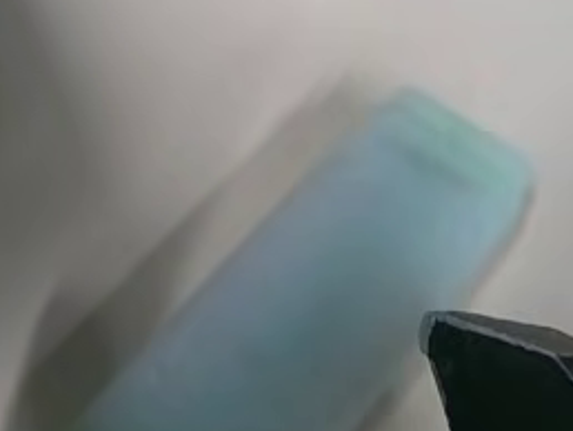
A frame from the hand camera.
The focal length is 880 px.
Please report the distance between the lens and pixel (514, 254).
Depth: 5.8 inches.
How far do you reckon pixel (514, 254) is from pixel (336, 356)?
About 1.6 inches, straight-line.
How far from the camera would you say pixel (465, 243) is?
It's about 5.4 inches away.
